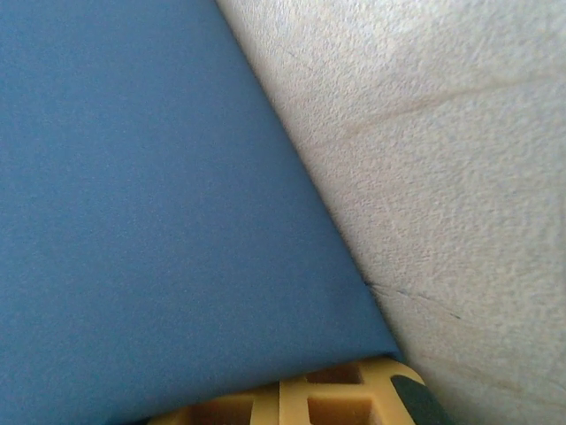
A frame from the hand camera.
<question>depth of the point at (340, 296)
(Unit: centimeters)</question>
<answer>Close to 6.8 centimeters.</answer>
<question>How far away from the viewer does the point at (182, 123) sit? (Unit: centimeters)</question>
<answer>It's about 7.7 centimeters away.</answer>
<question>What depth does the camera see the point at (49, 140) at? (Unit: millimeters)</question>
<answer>Close to 67 millimeters.</answer>
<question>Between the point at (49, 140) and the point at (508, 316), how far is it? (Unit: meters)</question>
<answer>About 0.085 meters, straight-line.</answer>
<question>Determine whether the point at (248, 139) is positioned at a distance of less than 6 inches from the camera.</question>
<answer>Yes.</answer>
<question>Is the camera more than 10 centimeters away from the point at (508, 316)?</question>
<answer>No.</answer>
